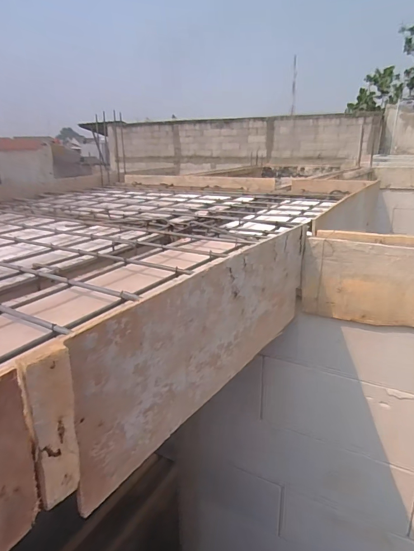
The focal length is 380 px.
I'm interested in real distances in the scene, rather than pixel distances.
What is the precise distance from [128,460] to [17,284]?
0.405 metres

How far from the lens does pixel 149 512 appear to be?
1.705 metres

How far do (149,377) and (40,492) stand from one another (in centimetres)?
14.9

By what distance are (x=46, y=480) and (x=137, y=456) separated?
137 mm

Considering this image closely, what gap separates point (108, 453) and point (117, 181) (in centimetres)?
179.4

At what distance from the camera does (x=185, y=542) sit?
1.433 m

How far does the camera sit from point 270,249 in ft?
2.245

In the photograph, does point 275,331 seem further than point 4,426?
Yes

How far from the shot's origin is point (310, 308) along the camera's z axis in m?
0.853

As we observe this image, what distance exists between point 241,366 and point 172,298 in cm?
25.3

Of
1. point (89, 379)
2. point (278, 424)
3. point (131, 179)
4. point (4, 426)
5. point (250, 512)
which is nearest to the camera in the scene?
point (4, 426)

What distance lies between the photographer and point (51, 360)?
302 mm

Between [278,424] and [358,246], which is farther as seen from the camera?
[278,424]

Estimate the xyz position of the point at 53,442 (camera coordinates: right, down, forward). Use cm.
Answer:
(-13.1, 14.3, 32.2)

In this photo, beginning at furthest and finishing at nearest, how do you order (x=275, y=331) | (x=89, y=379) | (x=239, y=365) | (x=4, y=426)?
(x=275, y=331), (x=239, y=365), (x=89, y=379), (x=4, y=426)

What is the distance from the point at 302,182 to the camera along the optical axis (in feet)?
5.134

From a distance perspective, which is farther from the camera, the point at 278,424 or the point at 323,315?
the point at 278,424

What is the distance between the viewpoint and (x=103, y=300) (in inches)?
23.78

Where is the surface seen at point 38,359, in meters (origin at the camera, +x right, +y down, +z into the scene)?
(-0.133, 0.066, 0.296)

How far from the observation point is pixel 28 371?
11.33 inches

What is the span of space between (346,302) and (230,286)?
1.170 ft

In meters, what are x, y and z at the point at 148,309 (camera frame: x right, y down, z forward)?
(-0.064, 0.038, 0.411)

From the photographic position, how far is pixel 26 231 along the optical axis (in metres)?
1.074
